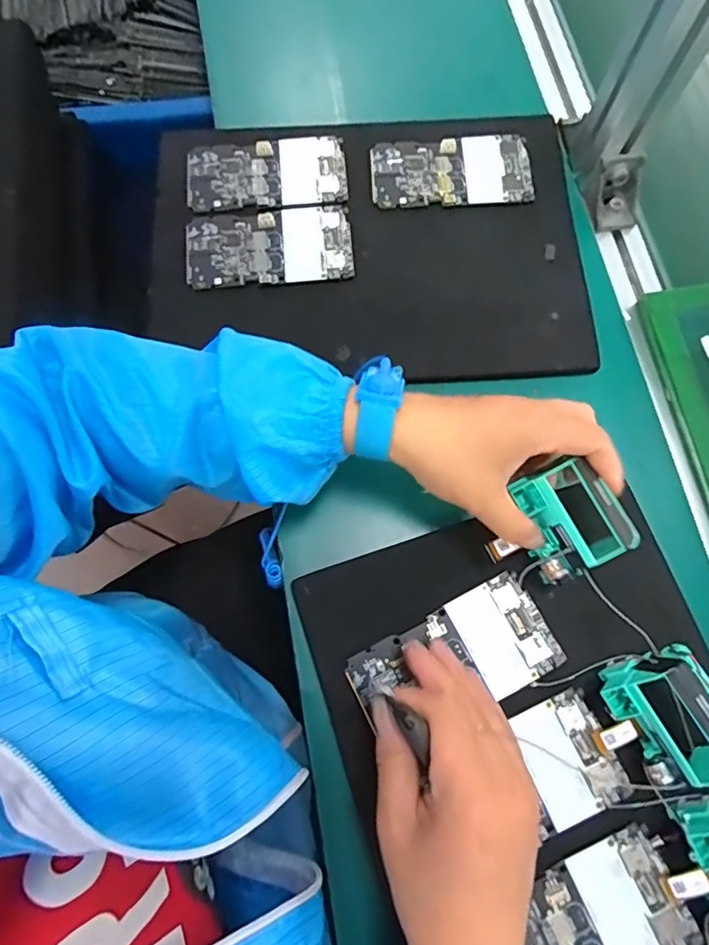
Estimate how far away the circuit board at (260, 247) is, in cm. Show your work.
Opposite edges: (186, 255), (352, 242)
Physical span ≈ 13.4 cm
Span in the image = sqrt((352 - 186)^2 + (255 - 242)^2) = 167 px
Focal length ≈ 530 px
Distance = focal length * physical span / span in the image = 530 * 13.4 / 167 = 42.5 cm
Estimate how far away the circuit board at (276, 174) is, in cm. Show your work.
Opposite edges: (186, 180), (345, 168)
Physical span ≈ 13.4 cm
Span in the image = sqrt((345 - 186)^2 + (180 - 168)^2) = 159 px
Distance = focal length * physical span / span in the image = 530 * 13.4 / 159 = 44.7 cm
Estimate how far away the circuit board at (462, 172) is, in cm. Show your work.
Opposite edges: (371, 177), (531, 167)
Physical span ≈ 13.4 cm
Span in the image = sqrt((531 - 371)^2 + (177 - 167)^2) = 160 px
Distance = focal length * physical span / span in the image = 530 * 13.4 / 160 = 44.4 cm
